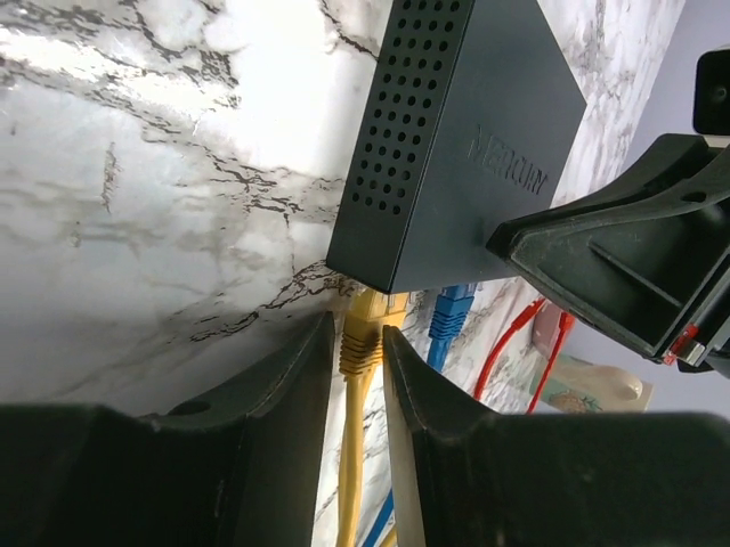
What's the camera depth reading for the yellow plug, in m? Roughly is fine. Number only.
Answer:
0.15
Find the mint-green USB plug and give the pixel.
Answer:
Not in view.
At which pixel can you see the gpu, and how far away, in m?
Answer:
Gpu not found.
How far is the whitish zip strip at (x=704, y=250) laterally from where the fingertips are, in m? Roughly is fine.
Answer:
No whitish zip strip visible.
